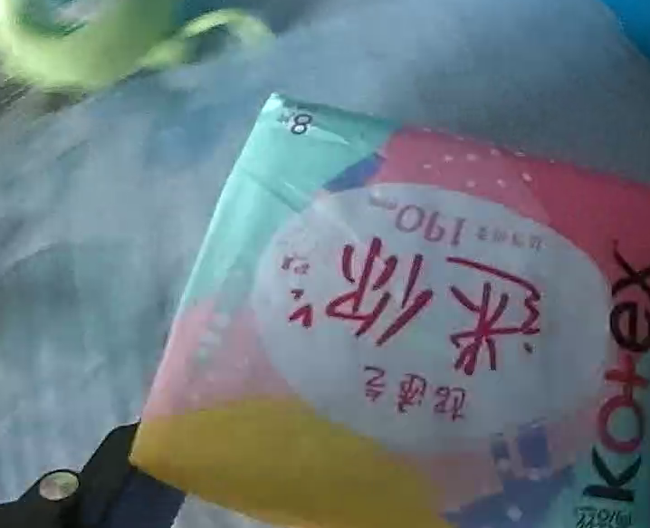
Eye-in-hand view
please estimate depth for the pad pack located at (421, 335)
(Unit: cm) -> It's about 7.8 cm away.
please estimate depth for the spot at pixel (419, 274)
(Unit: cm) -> It's about 8.0 cm away.
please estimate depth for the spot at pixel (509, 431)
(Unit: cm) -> It's about 7.2 cm away.
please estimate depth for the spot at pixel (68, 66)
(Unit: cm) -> It's about 16.3 cm away.
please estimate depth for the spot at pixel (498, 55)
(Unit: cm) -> It's about 15.6 cm away.
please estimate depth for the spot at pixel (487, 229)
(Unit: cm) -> It's about 8.1 cm away.
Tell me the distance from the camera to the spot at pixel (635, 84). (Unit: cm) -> It's about 14.6 cm away.
